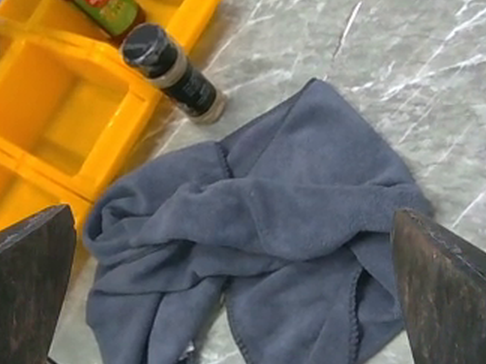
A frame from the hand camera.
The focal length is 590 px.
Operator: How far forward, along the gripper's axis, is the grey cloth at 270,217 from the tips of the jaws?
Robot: ~152 mm
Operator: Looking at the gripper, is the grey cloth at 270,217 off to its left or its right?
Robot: Right
